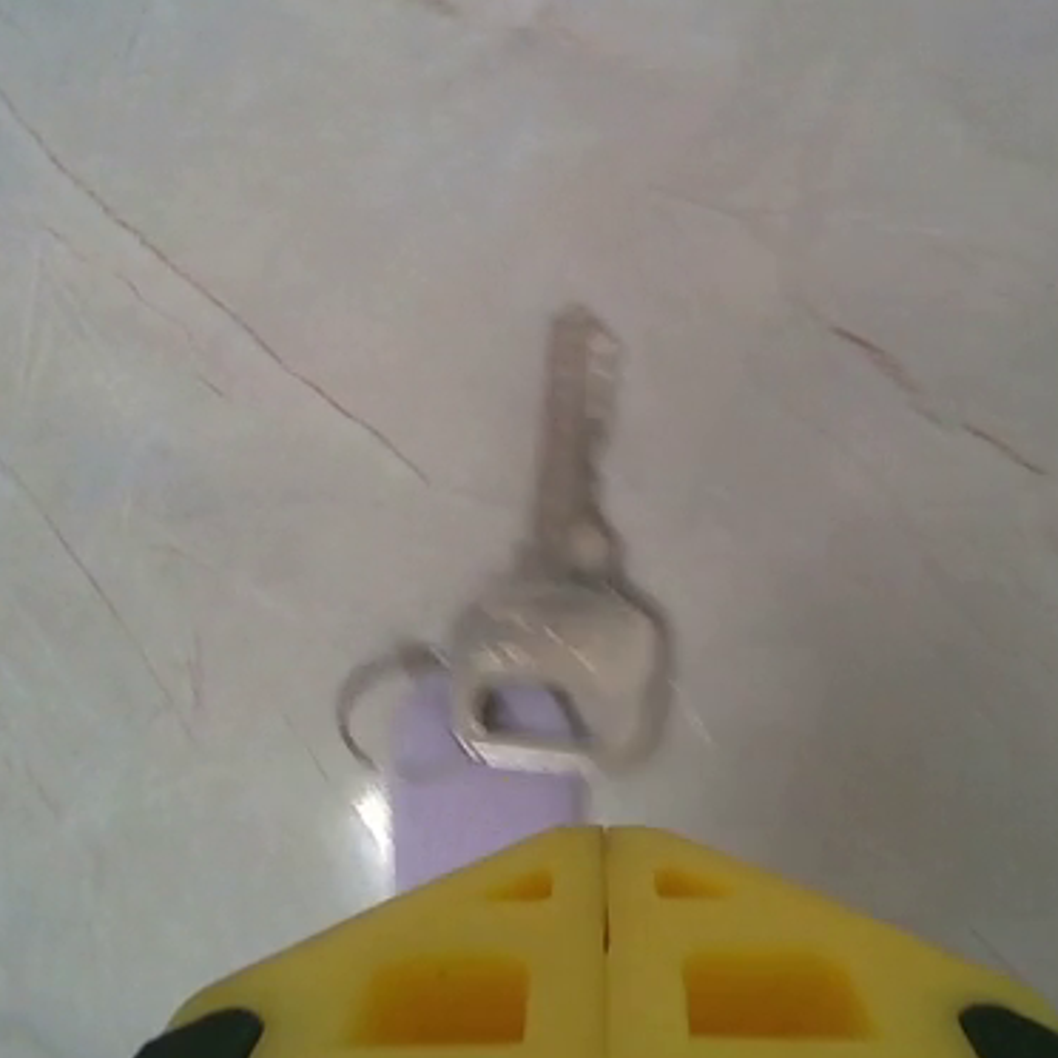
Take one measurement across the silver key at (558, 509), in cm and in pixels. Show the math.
Actual size ≈ 5.3 cm
Opposite edges: (558, 317), (558, 769)
Apparent size = 769 − 317 = 452 px
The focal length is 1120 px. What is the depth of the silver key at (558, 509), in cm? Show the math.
Depth = focal length × actual size / apparent size = 1120 × 5.3 / 452 = 13.1 cm
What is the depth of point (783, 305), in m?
0.127
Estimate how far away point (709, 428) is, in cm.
12.8
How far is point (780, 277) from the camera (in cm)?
12.8
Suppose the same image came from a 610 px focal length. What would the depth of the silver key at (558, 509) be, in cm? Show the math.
Depth = focal length × actual size / apparent size = 610 × 5.3 / 452 = 7.2 cm
